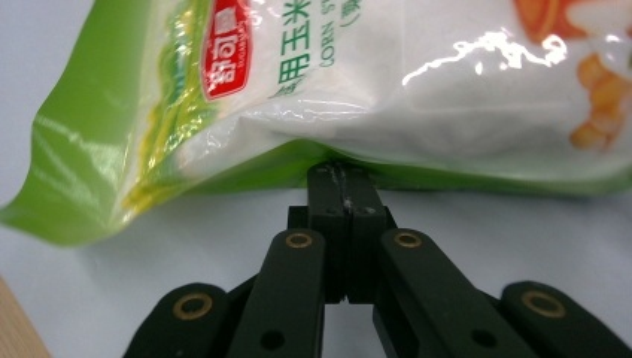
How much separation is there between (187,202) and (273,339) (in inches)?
3.09

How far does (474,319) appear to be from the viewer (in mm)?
51

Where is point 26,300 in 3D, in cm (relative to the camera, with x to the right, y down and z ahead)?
(-10.5, 4.4, 11.7)

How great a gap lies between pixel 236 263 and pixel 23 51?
150mm

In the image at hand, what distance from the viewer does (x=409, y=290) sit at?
59 mm

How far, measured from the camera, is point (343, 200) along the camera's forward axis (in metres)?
0.085

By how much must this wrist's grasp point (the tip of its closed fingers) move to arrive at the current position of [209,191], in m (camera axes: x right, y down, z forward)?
(-0.047, -0.002, 0.003)

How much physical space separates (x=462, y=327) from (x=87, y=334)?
0.120 meters

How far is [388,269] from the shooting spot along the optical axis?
0.223 ft

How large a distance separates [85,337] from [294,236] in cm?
9.0

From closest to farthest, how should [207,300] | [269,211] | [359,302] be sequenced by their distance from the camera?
[207,300] → [359,302] → [269,211]

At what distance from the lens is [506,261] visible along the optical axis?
9.0 centimetres

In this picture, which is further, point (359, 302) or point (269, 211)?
point (269, 211)

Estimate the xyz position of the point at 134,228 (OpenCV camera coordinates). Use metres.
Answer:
(-0.065, 0.018, 0.116)

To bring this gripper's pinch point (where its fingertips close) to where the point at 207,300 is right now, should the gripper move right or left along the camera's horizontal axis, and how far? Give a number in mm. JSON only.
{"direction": "left", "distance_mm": 29}

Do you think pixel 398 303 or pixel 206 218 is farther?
pixel 206 218

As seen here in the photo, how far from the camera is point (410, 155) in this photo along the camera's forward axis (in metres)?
0.086

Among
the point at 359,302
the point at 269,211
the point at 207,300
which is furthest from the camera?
the point at 269,211

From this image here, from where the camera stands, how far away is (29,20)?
157 mm

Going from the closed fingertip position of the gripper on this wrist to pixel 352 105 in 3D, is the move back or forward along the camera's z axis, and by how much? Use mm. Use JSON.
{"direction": "back", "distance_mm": 30}

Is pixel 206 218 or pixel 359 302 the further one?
pixel 206 218

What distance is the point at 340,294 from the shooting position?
81 millimetres

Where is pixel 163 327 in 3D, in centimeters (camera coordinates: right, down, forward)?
(-2.5, 2.4, 5.3)

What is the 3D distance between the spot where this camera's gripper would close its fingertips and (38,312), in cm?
11.5

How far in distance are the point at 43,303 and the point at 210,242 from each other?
0.066 meters

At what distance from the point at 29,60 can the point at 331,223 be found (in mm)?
168

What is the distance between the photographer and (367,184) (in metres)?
0.089
